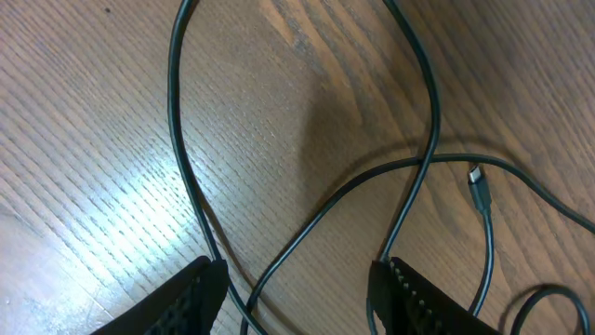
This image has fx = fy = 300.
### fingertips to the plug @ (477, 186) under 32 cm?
yep

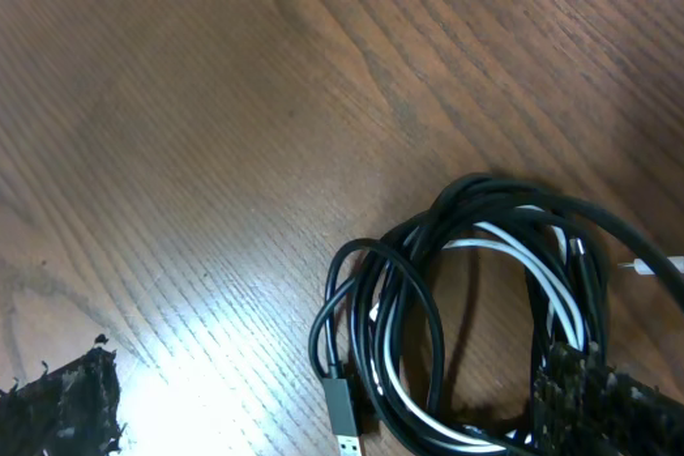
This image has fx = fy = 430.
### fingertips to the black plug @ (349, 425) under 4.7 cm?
nope

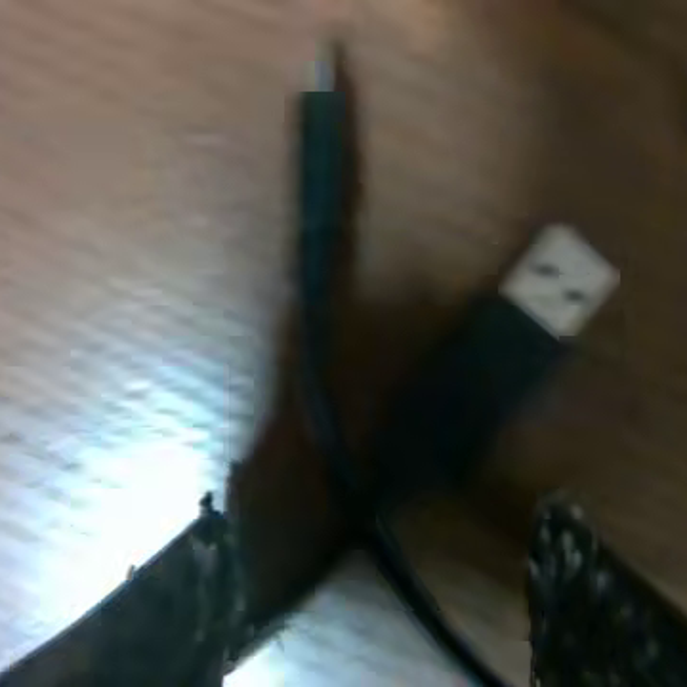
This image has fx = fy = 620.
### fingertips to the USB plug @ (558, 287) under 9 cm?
yep

